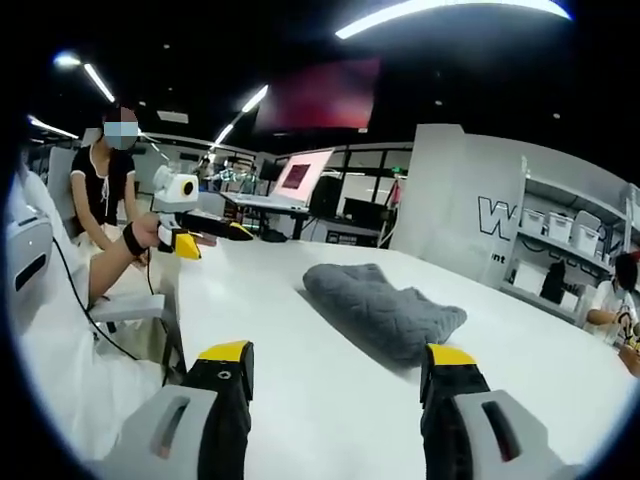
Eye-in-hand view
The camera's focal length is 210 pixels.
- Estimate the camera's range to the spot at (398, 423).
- roughly 12.6 cm
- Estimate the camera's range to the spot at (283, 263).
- roughly 44.1 cm
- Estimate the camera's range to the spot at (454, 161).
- roughly 217.9 cm
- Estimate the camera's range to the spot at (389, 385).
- roughly 17.4 cm
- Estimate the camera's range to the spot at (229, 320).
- roughly 21.1 cm
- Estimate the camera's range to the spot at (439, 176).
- roughly 232.8 cm
